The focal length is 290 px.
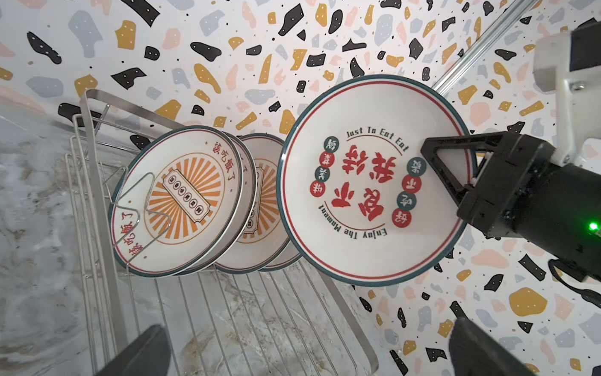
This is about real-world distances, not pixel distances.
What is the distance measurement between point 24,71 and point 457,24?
34.09 inches

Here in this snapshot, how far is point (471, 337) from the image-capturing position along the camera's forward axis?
0.084 metres

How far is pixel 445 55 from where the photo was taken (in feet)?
2.493

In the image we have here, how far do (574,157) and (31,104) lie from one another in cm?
61.5

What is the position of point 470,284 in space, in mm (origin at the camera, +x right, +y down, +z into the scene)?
(390, 205, 653)

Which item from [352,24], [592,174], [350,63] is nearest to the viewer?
[592,174]

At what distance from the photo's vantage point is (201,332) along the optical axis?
36.3 centimetres

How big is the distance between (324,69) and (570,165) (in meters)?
0.503

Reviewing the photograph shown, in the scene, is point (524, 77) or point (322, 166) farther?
point (524, 77)

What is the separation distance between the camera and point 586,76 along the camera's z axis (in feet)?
0.572

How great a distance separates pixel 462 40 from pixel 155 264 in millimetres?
864

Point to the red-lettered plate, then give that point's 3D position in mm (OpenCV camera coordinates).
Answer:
(366,181), at (69, -6, 296)

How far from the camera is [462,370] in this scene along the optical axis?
88 mm

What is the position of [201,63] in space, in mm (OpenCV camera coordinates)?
(-168, -200, 489)

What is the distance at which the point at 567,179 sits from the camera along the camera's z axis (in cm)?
17.2

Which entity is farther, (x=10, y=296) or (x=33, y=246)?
(x=33, y=246)

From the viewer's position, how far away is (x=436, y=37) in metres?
0.698

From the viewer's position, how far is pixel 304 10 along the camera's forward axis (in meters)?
0.506
